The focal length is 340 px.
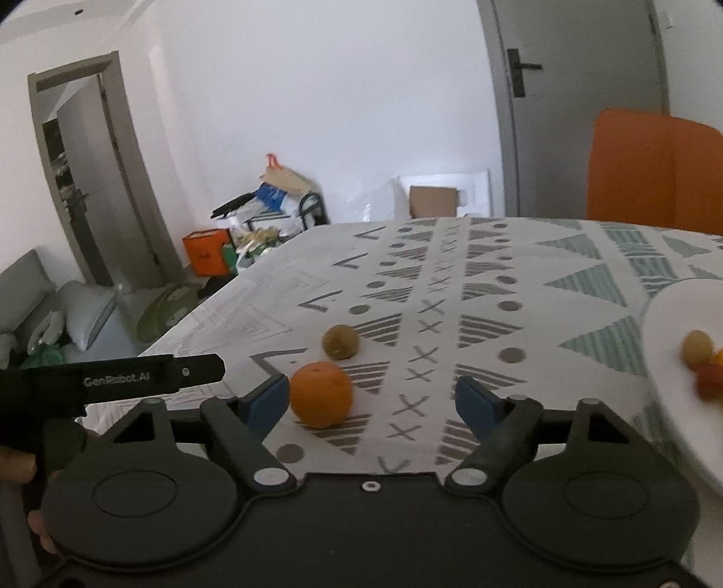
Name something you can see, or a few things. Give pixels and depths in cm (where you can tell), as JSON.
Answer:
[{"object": "blurred yellow fruit", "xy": [697, 347]}, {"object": "smooth white plate", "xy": [669, 317]}, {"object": "brownish-green fruit", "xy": [341, 342], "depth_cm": 24.8}]

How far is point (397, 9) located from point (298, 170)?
1079mm

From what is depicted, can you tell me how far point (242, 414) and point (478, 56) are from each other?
165.3 centimetres

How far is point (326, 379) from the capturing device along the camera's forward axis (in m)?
0.196

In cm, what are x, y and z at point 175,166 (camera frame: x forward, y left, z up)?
(216.2, 152.7, 103.8)

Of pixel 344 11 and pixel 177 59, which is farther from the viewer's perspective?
pixel 177 59

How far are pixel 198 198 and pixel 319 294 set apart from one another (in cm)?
239.6

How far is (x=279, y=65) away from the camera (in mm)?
1501

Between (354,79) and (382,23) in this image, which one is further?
(354,79)

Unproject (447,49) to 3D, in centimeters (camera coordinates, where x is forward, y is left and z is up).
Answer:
(120.9, -34.9, 115.0)

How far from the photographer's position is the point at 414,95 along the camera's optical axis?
140.0 cm

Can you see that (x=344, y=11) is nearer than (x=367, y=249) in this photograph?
No

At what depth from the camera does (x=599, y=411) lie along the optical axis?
0.241 ft

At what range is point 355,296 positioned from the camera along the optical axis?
0.324 meters

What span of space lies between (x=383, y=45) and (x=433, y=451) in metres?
1.725

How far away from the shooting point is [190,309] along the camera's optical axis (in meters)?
2.048

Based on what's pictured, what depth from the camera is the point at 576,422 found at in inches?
2.78

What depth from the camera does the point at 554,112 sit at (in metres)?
1.189
